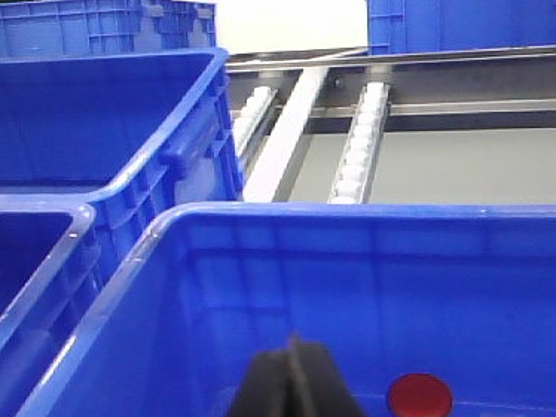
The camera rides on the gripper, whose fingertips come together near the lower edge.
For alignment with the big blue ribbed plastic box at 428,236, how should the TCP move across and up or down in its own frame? right: 0.091 m and down: 0.104 m
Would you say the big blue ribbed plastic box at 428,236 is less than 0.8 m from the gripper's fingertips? yes
